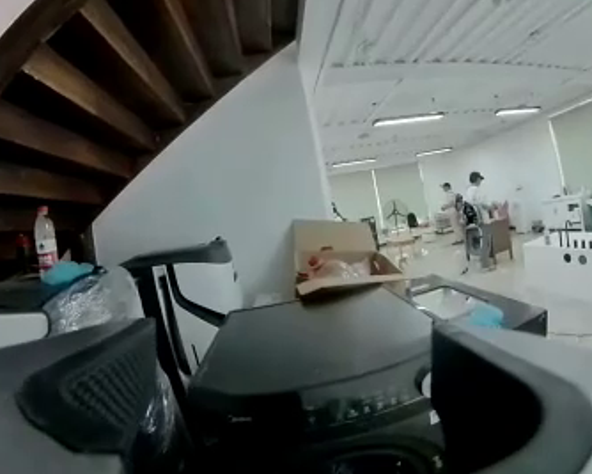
The black machine at <303, 347> has a depth from the camera of 0.63 m.
In this image, the depth of the spot at pixel <431, 178> is roughly 5.00 m.
The distance between the lens and the spot at pixel <169, 87> is 1.32 m.
The distance from the camera to the spot at pixel <291, 233> exceeds that to the spot at pixel <158, 59> by 0.81 m.
